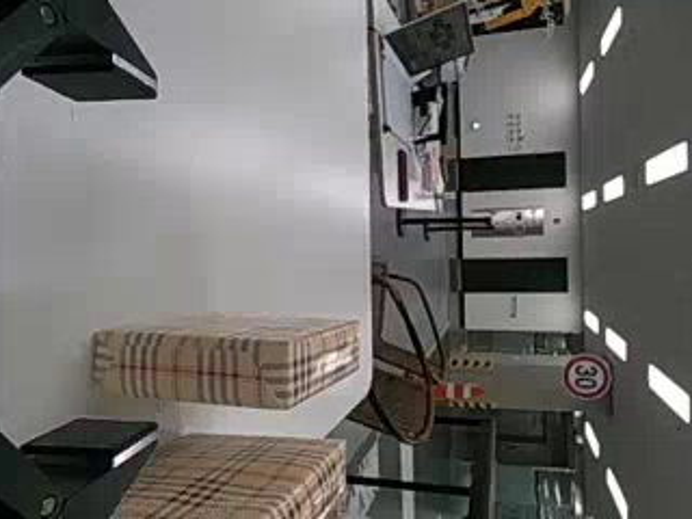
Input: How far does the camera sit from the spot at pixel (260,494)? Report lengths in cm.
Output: 20.5 cm.
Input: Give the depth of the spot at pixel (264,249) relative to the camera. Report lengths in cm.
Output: 43.5 cm.
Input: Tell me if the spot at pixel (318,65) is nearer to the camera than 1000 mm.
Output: Yep.
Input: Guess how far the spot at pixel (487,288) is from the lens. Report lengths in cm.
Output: 1013.0 cm.
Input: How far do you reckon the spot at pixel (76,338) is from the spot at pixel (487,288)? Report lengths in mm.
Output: 10422 mm.
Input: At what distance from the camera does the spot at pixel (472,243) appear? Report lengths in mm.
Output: 10163 mm.
